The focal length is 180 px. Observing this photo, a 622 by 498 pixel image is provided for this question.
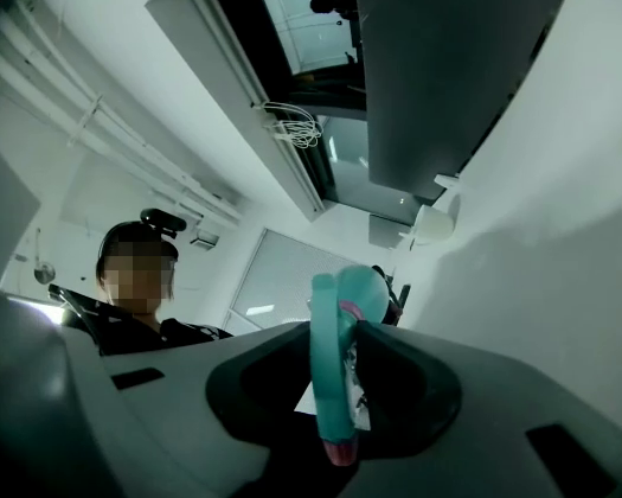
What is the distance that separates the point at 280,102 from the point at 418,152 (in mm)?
852

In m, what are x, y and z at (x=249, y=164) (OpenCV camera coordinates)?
(-0.459, -0.606, 1.207)

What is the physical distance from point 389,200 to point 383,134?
1.440 m

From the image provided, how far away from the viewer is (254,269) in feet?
7.232

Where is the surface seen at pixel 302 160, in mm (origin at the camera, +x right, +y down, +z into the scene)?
(-78, -704, 1343)

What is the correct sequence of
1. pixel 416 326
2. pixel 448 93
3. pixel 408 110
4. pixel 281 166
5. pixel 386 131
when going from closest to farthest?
pixel 448 93 → pixel 408 110 → pixel 386 131 → pixel 416 326 → pixel 281 166

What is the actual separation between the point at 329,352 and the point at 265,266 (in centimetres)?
216.7

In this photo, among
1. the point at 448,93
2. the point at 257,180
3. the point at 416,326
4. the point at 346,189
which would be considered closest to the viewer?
the point at 448,93

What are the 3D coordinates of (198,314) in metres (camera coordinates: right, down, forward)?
(-1.602, 0.935, 2.323)

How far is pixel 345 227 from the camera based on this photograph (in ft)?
6.586

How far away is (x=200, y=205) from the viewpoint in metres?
1.789

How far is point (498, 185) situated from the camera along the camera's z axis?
0.576 ft

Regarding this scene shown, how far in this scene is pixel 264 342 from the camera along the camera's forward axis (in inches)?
2.85

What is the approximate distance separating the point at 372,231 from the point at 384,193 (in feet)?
1.994

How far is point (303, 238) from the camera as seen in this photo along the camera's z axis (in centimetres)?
210.7

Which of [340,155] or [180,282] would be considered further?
[180,282]

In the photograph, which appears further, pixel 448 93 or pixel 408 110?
pixel 408 110

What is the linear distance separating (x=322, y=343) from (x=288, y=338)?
1.7 cm

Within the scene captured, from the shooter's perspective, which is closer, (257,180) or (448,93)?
(448,93)

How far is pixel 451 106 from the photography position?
189 millimetres

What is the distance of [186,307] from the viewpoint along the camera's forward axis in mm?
2352

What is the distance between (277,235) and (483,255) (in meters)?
2.132

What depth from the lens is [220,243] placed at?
7.907 ft
